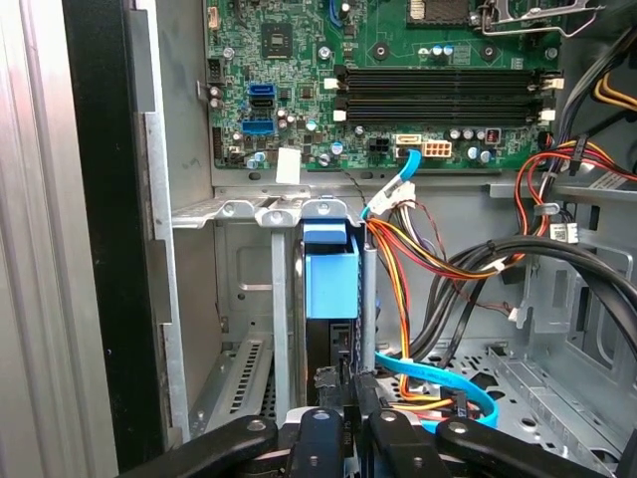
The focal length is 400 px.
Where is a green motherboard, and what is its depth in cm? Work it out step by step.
Position in the image: (383, 105)
Endpoints: (209, 85), (541, 85)
Apparent size = 541 − 209 = 332 px
Physical size ≈ 23.0 cm
Distance from the camera = focal length × physical size / apparent size = 400 × 23.0 / 332 = 27.7 cm
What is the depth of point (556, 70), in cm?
26.7
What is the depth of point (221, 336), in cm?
31.3
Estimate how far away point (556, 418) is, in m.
0.23
